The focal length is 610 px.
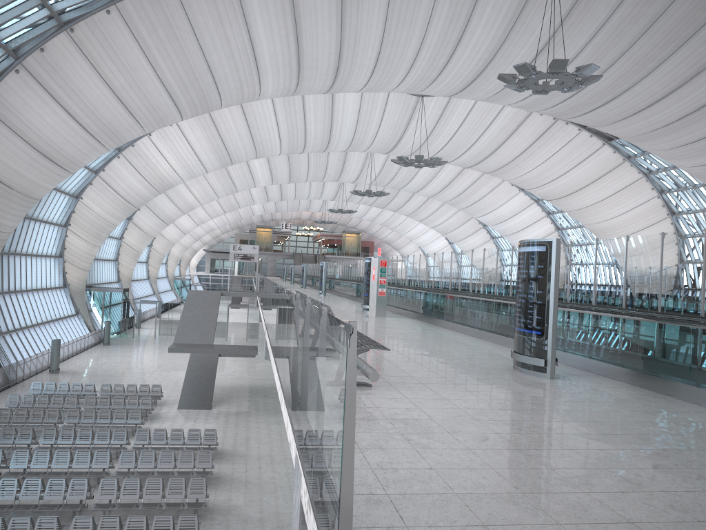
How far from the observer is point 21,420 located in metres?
21.6

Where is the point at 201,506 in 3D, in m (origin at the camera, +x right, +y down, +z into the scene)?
(-3.69, 5.89, 14.91)

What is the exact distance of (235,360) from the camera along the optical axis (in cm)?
4159

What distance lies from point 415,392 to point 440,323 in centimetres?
952

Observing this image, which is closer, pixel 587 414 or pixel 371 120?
pixel 587 414

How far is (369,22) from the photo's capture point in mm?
27300

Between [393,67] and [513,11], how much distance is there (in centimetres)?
646

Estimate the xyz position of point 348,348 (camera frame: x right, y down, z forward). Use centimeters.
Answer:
(-2, 33, 243)

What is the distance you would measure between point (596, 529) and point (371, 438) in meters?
1.92

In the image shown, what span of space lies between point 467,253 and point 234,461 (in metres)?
10.0

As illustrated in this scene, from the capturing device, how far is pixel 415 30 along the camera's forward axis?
92.3 ft

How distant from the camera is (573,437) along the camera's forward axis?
507cm

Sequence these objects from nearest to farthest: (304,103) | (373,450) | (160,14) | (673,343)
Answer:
(373,450), (673,343), (160,14), (304,103)

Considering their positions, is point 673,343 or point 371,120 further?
point 371,120

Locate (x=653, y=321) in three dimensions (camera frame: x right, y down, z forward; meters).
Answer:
(3.84, 0.73, 7.80)

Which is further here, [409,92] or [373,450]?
[409,92]

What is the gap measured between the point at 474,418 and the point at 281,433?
1897 centimetres

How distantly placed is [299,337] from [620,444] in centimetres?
273

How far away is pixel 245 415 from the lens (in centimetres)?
2607

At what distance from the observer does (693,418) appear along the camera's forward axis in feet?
20.0

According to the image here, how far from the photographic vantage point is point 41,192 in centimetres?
3013

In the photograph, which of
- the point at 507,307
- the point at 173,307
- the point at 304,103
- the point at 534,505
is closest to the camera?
the point at 534,505

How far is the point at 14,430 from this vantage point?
1925cm
